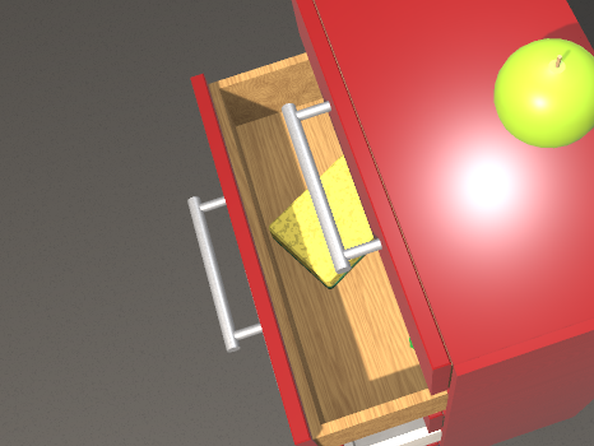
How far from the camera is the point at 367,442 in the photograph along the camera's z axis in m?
0.835

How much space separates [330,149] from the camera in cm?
74.9

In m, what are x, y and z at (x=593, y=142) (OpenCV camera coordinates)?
(0.190, -0.052, 0.512)

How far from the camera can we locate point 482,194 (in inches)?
20.05

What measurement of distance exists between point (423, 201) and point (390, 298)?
0.630 ft

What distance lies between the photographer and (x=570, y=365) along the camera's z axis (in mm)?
561

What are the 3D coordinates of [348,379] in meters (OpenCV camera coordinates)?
(0.042, 0.128, 0.668)

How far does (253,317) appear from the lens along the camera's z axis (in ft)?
3.323

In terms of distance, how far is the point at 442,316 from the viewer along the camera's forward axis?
0.484 m

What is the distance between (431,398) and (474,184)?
6.63 inches

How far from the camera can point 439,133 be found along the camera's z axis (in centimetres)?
52.9

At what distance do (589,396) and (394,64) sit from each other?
1.374 ft

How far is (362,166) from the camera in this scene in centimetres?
53.7

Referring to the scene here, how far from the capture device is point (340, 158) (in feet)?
2.353

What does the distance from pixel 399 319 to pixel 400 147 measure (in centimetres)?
20.1

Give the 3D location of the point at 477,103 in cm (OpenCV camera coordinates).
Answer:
(12.0, -7.9, 53.3)
